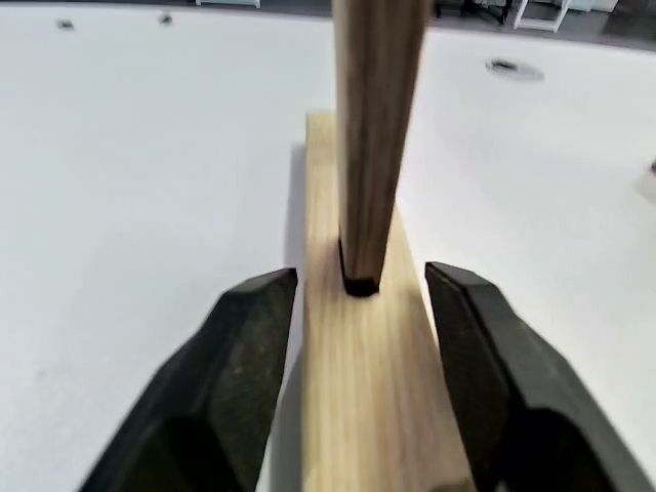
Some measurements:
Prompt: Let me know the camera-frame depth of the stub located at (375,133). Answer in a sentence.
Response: The stub located at (375,133) is at a depth of 2.3 inches.

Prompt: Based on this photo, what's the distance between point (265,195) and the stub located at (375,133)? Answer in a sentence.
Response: Point (265,195) and the stub located at (375,133) are 5.3 inches apart.

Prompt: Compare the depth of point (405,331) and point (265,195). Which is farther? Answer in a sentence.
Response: Checking point (405,331) against point (265,195), the farther from the camera turns out to be point (265,195).

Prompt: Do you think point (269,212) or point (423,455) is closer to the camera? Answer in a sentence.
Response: In the comparison between point (269,212) and point (423,455), the closer to the camera is point (423,455).

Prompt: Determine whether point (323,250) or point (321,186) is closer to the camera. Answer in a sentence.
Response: From the camera's viewpoint, the closer of point (323,250) and point (321,186) is point (323,250).

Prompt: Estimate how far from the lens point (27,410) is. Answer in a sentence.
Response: Point (27,410) sits 4.0 inches from the camera.

